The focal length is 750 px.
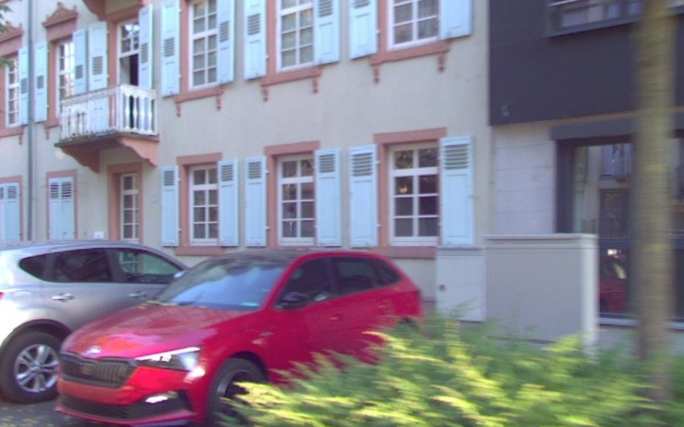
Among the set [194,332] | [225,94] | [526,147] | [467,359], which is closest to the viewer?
[194,332]

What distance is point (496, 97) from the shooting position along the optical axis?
35.0ft

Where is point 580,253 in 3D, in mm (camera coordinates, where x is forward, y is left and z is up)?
(7526, -2370, -393)

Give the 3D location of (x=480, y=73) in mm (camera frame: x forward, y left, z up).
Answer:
(11123, -2020, 1990)

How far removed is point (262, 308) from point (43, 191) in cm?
1398

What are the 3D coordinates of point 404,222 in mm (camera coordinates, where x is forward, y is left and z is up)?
(12150, -1002, -153)

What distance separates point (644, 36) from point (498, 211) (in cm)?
658

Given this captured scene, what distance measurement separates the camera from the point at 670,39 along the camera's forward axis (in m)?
4.23

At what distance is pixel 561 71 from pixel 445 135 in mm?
1996

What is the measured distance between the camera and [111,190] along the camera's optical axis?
16699mm

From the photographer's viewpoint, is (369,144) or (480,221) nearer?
(480,221)

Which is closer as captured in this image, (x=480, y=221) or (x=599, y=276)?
(x=599, y=276)

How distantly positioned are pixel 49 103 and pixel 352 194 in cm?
984

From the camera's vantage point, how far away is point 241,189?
1409 centimetres

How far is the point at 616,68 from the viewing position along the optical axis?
971 cm

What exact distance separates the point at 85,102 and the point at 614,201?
10765 millimetres

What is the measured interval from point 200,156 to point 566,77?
7.51 m

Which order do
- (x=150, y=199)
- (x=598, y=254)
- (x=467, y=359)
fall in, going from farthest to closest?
(x=150, y=199) → (x=467, y=359) → (x=598, y=254)

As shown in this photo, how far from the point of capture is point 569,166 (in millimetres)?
10280

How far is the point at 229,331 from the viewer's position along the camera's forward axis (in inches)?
232

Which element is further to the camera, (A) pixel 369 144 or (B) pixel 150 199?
(B) pixel 150 199

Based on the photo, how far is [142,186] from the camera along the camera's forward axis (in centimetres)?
1597

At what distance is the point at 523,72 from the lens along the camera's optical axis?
1047 cm
